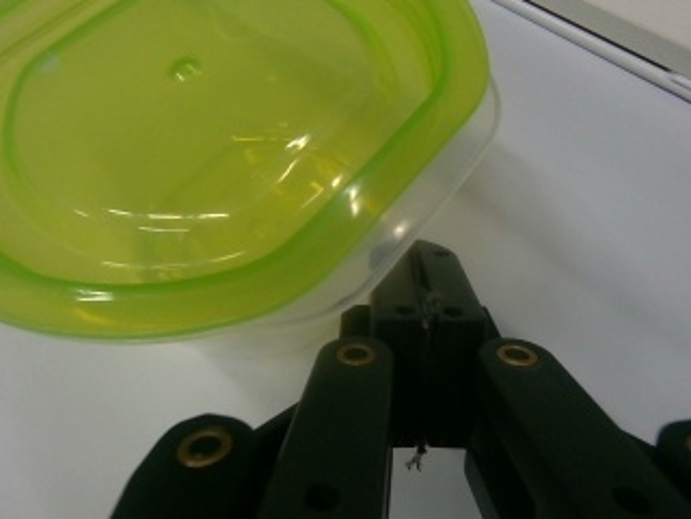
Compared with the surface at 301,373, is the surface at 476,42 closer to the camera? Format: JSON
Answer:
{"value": false}
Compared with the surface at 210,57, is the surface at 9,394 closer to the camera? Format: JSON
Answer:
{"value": true}
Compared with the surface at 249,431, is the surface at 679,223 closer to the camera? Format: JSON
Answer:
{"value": false}
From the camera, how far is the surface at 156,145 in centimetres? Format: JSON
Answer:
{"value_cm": 14.9}
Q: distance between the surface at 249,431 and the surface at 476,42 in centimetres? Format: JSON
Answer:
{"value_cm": 15.7}
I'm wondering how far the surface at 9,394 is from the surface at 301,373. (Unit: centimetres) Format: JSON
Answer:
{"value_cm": 8.2}
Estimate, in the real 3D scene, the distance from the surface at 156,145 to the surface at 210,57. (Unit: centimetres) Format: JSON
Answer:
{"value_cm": 4.6}
